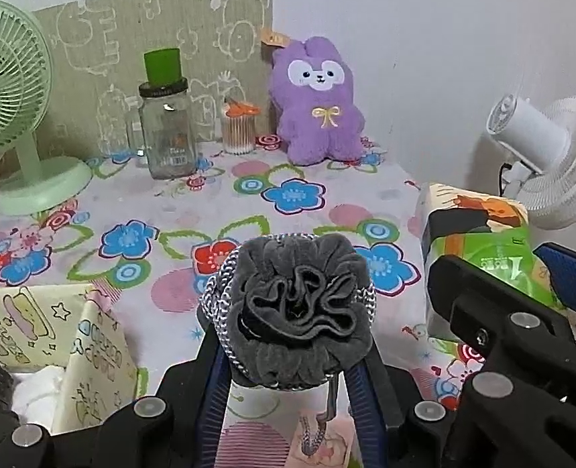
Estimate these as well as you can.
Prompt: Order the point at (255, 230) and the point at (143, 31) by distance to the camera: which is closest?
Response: point at (255, 230)

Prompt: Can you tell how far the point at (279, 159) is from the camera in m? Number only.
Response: 0.640

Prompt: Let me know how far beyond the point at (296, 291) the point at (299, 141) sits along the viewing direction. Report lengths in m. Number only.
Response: 0.513

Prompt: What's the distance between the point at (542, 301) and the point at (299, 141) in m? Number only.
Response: 0.518

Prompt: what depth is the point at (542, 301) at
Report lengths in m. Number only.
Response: 0.124

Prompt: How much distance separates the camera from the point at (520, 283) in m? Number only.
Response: 0.128

